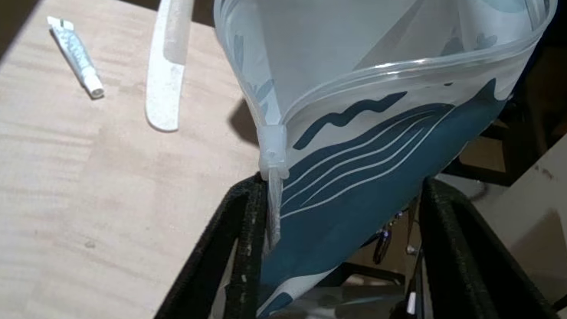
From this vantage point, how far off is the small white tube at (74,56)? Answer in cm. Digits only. 36.1
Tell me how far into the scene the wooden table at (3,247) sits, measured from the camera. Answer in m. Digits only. 0.277
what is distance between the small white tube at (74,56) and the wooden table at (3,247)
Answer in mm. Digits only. 146
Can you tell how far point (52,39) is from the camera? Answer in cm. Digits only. 37.5
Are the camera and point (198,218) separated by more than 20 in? No
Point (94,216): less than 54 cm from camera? Yes
